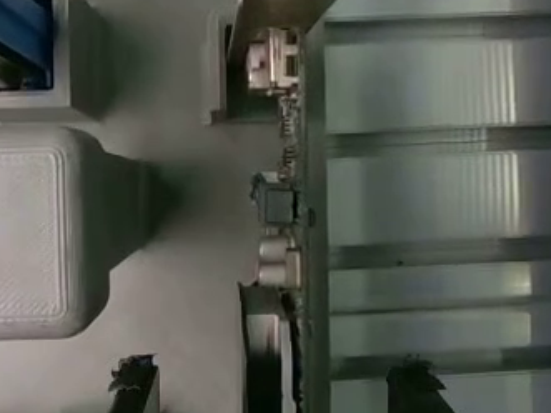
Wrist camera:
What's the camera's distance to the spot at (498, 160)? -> 23.4 cm
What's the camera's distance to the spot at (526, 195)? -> 23.5 cm
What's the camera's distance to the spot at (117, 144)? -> 22.2 cm
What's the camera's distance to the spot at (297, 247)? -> 15.3 cm
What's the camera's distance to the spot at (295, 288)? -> 15.3 cm
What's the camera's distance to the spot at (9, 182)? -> 8.3 cm
